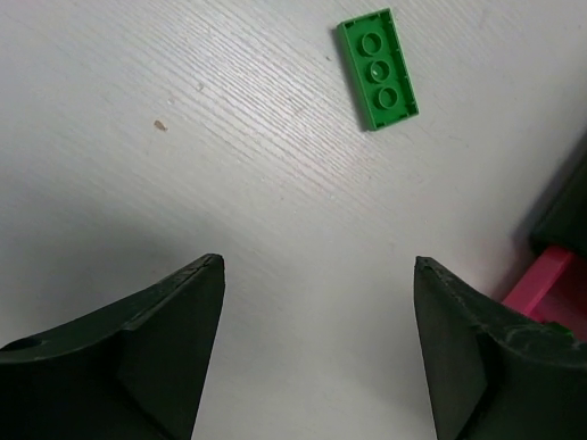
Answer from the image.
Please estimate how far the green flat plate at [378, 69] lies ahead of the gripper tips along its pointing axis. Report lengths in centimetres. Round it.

About 15 centimetres.

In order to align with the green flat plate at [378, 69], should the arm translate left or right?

Right.

